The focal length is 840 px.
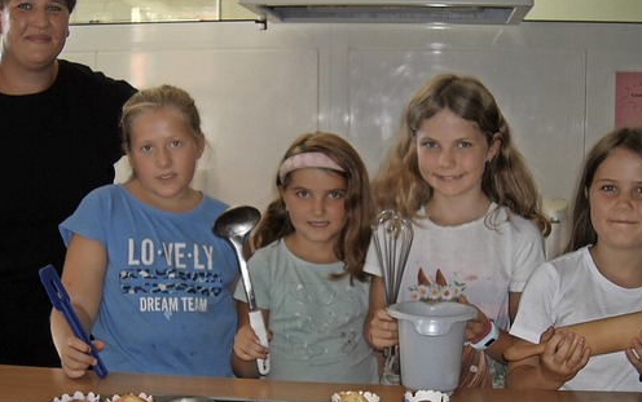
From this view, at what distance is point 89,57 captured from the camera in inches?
116

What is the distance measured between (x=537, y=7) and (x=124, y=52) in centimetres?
140

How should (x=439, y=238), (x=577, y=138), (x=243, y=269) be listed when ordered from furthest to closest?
(x=577, y=138) > (x=439, y=238) > (x=243, y=269)

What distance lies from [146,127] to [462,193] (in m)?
0.60

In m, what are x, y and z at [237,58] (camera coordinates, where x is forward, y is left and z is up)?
(2.84, 0.28, 0.48)

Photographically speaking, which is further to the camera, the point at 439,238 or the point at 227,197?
the point at 227,197

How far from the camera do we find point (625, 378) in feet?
4.52

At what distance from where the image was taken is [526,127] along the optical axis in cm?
279

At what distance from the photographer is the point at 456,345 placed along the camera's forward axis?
1.08 m

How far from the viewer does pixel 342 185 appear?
1.65 meters

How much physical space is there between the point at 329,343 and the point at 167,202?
0.39 m

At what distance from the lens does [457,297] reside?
153 cm

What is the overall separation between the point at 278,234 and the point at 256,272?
12 cm

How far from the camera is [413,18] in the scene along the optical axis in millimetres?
2473

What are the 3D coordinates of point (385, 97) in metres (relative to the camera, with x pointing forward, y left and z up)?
(2.81, -0.21, 0.34)

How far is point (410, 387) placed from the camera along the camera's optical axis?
1102 millimetres

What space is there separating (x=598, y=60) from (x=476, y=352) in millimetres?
1578

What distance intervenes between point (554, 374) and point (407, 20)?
149 centimetres

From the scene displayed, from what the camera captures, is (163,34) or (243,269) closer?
(243,269)

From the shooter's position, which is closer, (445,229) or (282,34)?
(445,229)

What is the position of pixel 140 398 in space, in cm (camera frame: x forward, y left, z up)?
(105, 23, -25)

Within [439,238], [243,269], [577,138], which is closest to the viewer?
[243,269]

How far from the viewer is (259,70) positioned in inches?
112
